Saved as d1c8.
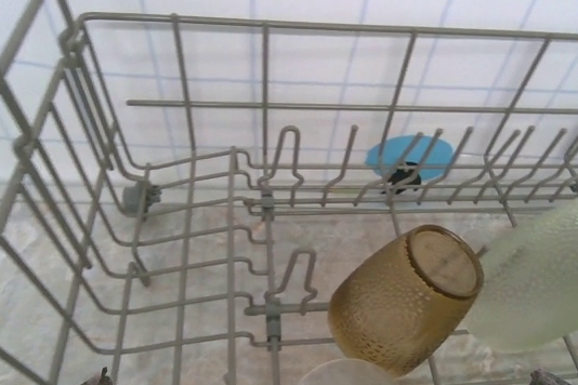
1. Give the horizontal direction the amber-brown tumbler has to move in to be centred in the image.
left
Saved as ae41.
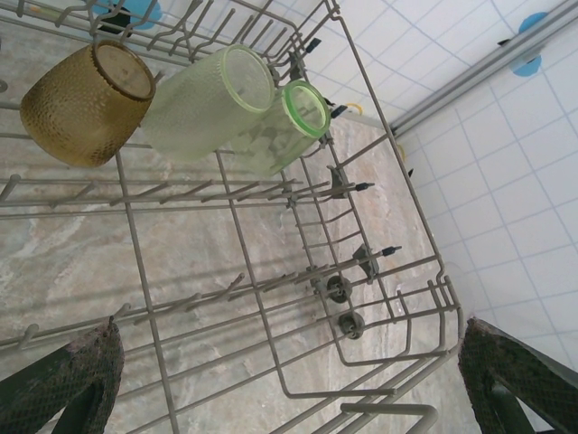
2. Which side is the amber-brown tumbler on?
left
